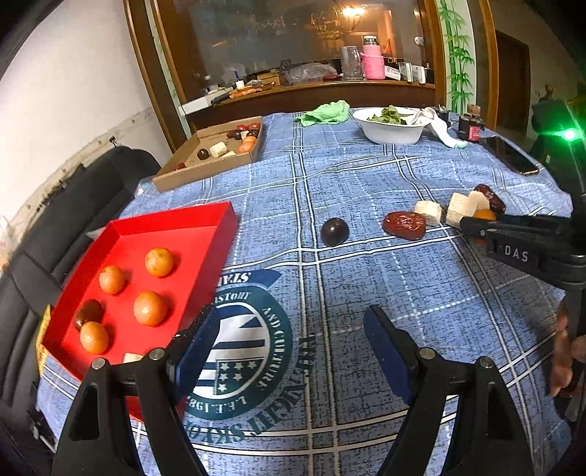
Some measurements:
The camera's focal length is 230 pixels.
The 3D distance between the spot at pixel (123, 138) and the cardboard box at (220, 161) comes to 1304 millimeters.
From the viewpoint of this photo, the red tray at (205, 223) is 270 millimeters away.
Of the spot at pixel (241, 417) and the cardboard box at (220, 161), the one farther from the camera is the cardboard box at (220, 161).
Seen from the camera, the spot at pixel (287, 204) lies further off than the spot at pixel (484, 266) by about 123 millimeters.
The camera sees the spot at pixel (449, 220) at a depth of 193 millimeters.
